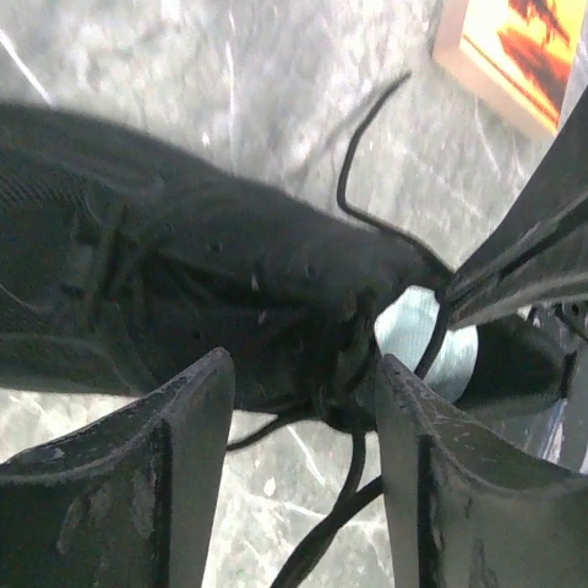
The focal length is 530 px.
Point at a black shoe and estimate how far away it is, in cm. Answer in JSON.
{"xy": [43, 256], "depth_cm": 14.4}
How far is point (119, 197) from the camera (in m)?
0.158
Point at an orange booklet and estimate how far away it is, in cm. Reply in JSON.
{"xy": [505, 39], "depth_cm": 32.1}
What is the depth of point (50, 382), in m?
0.165
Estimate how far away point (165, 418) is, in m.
0.093
